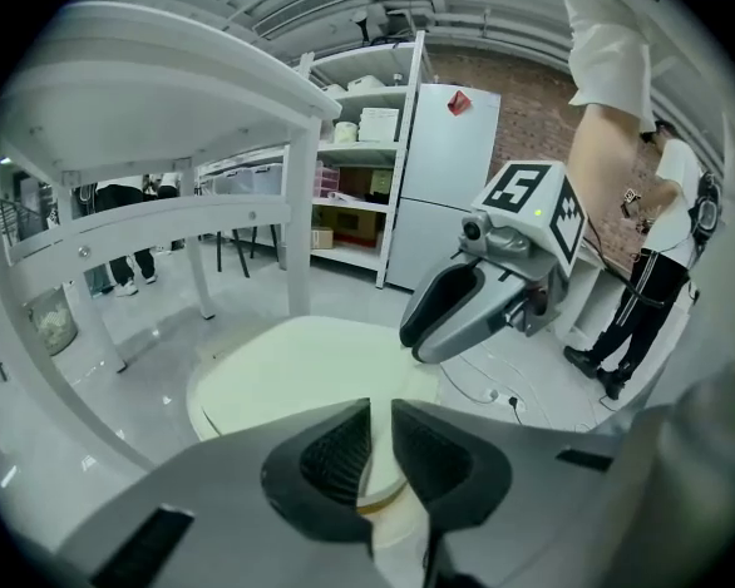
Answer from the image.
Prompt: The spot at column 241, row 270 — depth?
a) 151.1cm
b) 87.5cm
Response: a

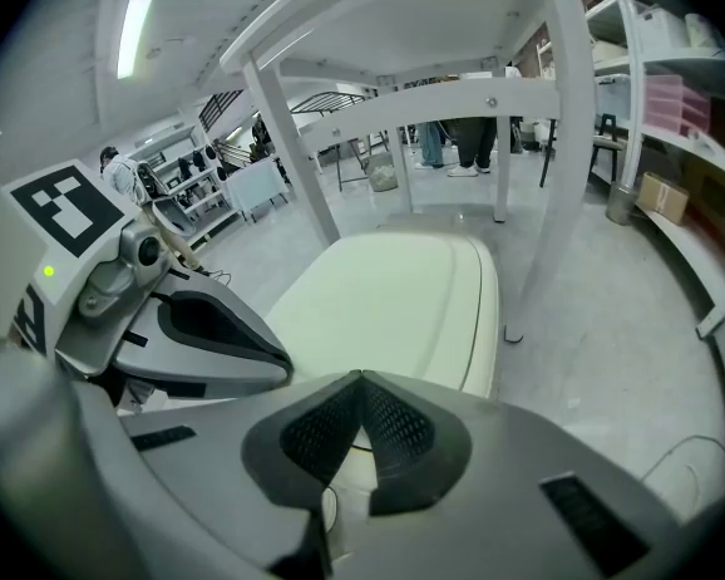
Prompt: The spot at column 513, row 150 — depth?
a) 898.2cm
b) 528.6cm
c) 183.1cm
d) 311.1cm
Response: c

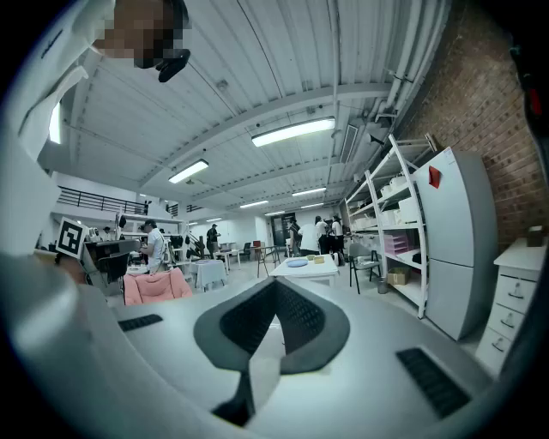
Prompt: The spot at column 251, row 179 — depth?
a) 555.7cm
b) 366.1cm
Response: b

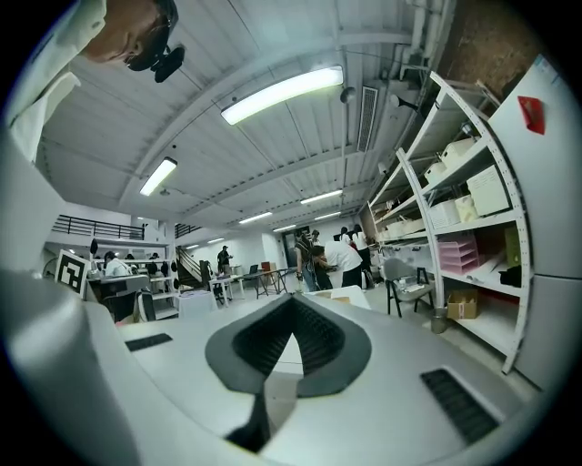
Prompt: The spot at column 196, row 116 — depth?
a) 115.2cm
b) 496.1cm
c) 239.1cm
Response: a

